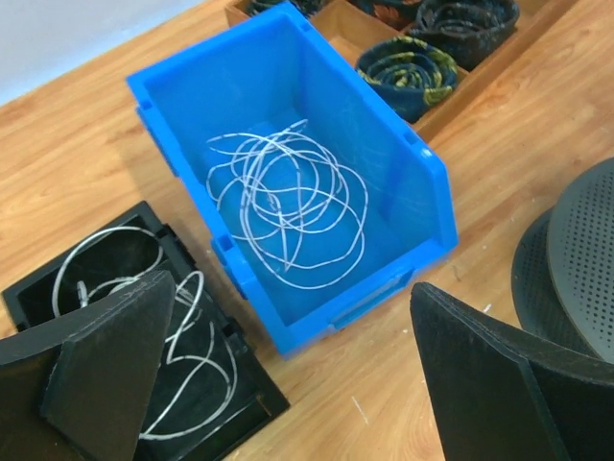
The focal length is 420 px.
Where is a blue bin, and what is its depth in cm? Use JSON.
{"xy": [264, 77], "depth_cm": 38.3}
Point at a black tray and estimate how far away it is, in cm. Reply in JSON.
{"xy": [120, 254], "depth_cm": 32.7}
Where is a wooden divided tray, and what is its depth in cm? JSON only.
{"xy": [349, 28], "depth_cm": 45.8}
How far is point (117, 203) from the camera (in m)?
0.41
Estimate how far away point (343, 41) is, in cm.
47.4
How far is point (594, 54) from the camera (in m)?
0.45
